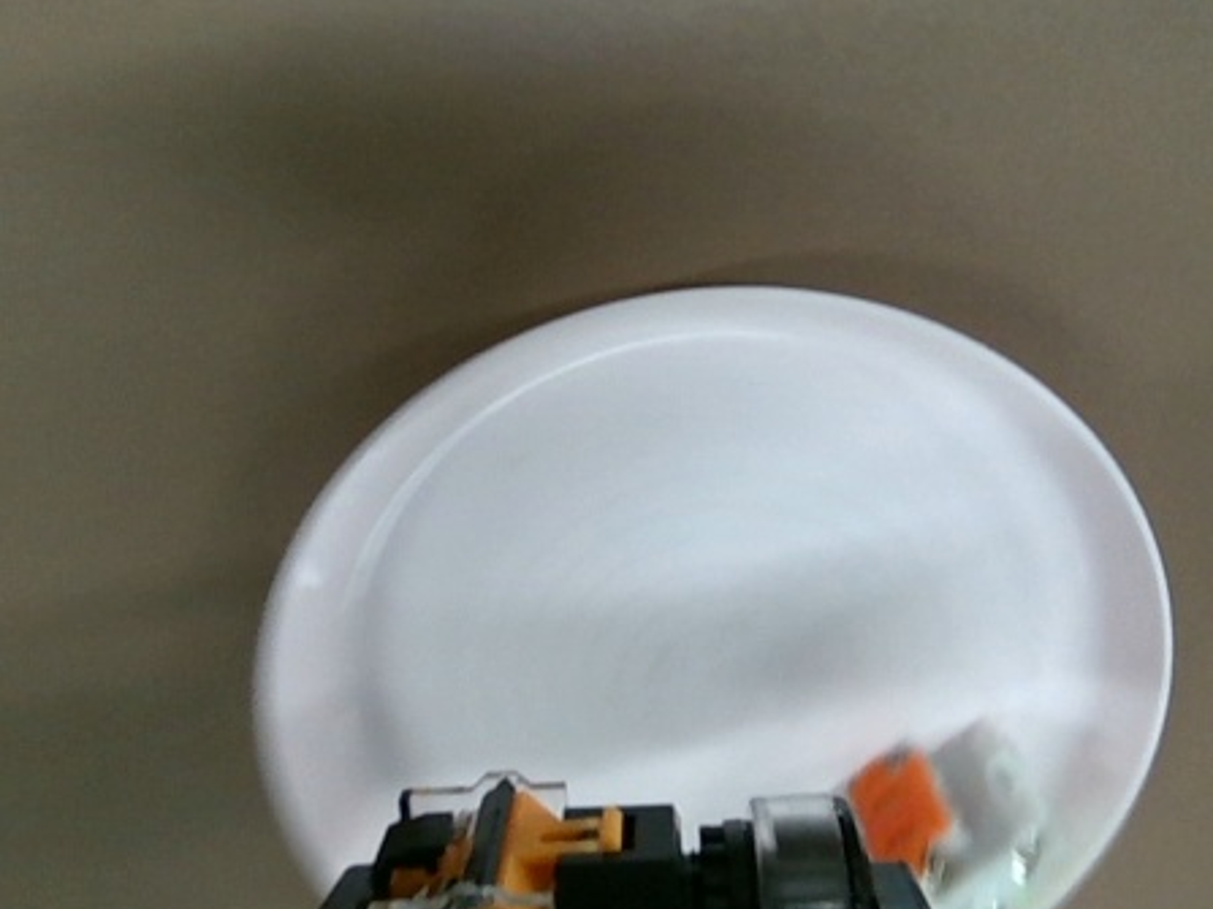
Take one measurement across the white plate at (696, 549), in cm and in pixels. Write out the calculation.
True size ≈ 18.4 cm
Edges: (287, 561), (1170, 647)
Size in pixels = √((1170 − 287)² + (647 − 561)²) = 887 px
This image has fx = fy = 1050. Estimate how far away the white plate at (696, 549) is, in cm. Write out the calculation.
Depth = focal length × true size / size in pixels = 1050 × 18.4 / 887 = 21.8 cm
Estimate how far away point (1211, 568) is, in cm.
23.8
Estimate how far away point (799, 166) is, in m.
0.19
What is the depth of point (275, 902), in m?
0.26
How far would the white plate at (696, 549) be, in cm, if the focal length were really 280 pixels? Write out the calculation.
Depth = focal length × true size / size in pixels = 280 × 18.4 / 887 = 5.8 cm
